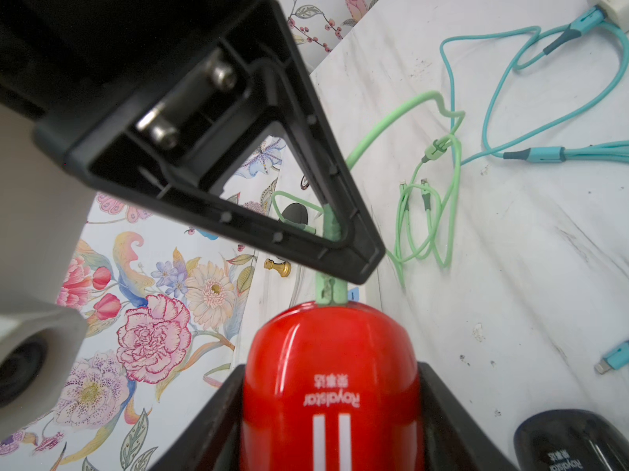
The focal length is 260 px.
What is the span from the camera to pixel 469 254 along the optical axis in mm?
229

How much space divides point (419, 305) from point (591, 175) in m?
0.163

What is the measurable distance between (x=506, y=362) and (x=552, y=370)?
0.027 metres

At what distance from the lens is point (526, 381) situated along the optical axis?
17.3cm

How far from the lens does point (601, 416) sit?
0.142 metres

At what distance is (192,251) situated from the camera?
2.040 feet

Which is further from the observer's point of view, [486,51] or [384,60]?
[384,60]

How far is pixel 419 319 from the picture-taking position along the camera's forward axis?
253mm

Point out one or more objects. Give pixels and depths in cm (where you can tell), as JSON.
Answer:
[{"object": "red electric shaver", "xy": [328, 366], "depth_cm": 6.8}, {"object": "teal multi-head cable", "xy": [614, 155]}, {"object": "light green plug", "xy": [330, 292], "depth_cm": 8.6}, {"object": "black cap", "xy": [582, 444], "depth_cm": 12.8}]

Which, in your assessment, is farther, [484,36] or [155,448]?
[155,448]

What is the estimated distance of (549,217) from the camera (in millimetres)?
187

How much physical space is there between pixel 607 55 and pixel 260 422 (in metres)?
0.316

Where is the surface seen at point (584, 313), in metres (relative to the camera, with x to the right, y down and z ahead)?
(0.174, 0.047, 0.158)

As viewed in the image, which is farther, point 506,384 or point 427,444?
point 506,384

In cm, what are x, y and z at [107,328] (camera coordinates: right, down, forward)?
(-38.6, 16.3, 53.3)

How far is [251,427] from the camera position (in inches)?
2.83

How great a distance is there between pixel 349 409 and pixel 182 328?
61.9cm

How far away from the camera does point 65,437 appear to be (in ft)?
1.605
